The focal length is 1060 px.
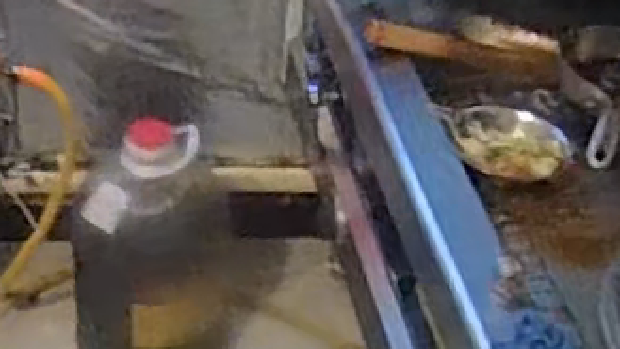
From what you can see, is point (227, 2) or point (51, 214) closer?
point (51, 214)

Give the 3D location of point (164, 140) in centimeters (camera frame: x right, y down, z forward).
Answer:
(-22.6, -5.3, 165.5)

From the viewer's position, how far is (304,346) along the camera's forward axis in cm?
187.6

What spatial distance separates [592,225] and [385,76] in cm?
30.4

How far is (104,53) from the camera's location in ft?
6.440

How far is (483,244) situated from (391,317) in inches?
10.86

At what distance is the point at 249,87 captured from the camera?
81.09 inches

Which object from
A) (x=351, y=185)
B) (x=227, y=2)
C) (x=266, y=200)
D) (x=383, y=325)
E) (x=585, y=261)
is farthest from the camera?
(x=266, y=200)

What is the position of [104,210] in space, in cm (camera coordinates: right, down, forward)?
(-33.2, 5.8, 172.0)

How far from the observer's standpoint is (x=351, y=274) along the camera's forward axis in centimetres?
147.0

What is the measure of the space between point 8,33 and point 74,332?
556mm

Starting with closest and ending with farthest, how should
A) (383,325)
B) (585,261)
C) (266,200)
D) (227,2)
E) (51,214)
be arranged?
(585,261) → (383,325) → (51,214) → (227,2) → (266,200)

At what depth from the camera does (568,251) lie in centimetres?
113.7

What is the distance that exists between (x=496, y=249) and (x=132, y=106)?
1.140 meters

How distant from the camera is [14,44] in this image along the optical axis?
6.165ft

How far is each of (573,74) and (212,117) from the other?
3.204 ft

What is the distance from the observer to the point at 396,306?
130.9cm

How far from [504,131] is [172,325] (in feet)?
2.785

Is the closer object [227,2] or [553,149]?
[553,149]

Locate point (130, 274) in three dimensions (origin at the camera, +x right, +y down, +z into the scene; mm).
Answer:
(-306, 171, 1823)

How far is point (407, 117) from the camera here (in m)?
1.210

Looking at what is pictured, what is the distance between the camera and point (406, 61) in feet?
4.273

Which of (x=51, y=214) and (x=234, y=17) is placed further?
(x=234, y=17)
